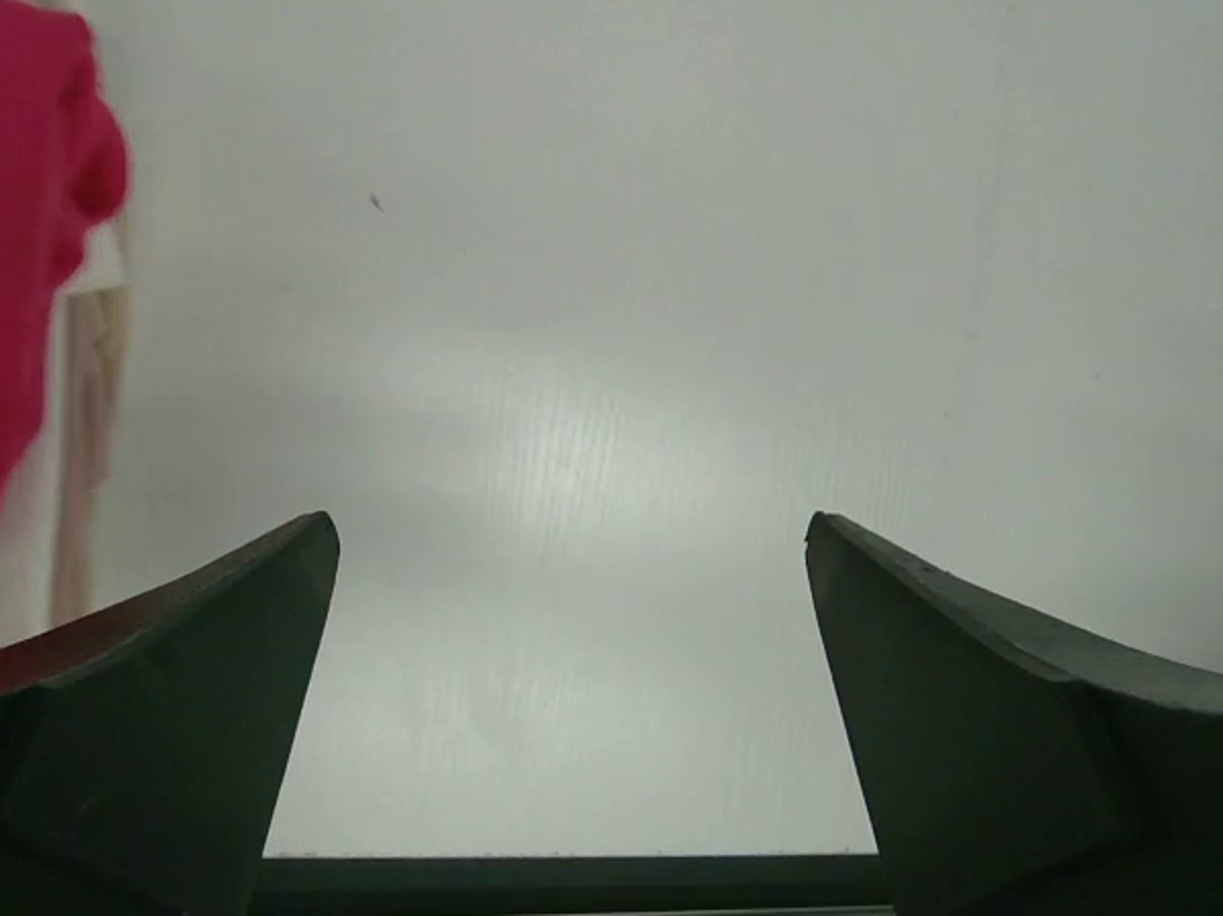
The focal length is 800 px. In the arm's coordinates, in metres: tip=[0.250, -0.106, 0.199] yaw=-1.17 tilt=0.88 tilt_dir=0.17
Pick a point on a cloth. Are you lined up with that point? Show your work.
Cloth: pixel (23, 143)
Where the gripper would land if it went straight down: (443, 473)
Gap right in the picture ≈ -0.126 m
Gap up in the picture ≈ 0.101 m
Picture right, in the arm's axes = (cos(yaw), sin(yaw)) = (cos(-1.17), sin(-1.17)) = (0.390, -0.921)
Picture up, in the arm's axes = (-sin(yaw), cos(yaw)) = (0.921, 0.390)
Move = gap right × picture right + gap up × picture up = -0.126 × (0.390, -0.921) + 0.101 × (0.921, 0.390) = (0.044, 0.155) m
Target = tip + move = (0.250, -0.106) + (0.044, 0.155) = (0.294, 0.049) m
Length of the move = √(0.044² + 0.155²) = 0.161 m
Lined up (within 0.02 m)? 0.161 ≥ 0.02, so no
